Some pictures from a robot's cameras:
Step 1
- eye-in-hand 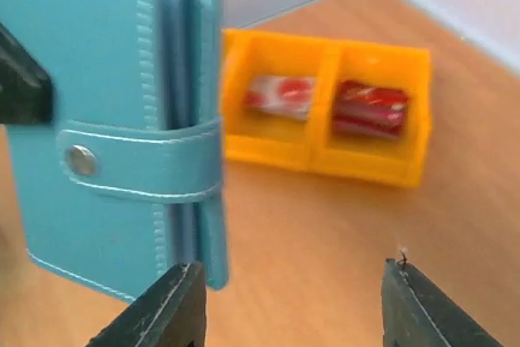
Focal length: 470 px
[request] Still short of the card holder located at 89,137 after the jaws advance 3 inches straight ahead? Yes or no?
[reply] no
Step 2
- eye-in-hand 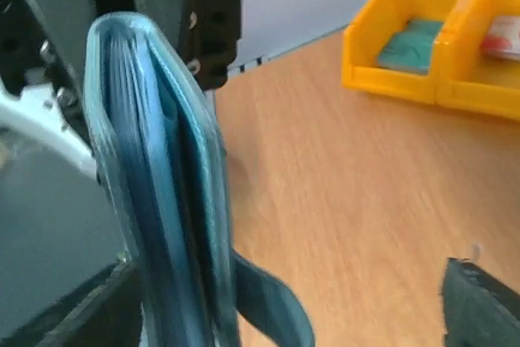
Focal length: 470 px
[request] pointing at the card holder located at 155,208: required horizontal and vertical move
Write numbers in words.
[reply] one inch to the left, one inch up
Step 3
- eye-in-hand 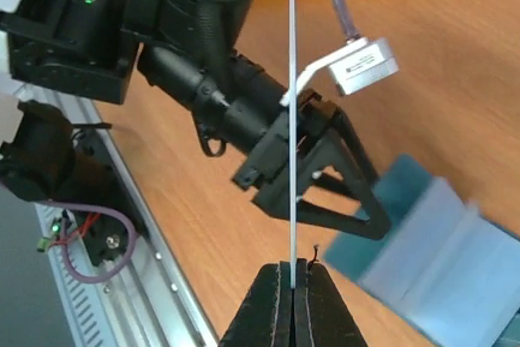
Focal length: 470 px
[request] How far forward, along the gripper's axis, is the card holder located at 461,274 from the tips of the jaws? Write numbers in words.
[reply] eight inches
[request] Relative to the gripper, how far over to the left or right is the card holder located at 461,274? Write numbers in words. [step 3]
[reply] five inches to the right
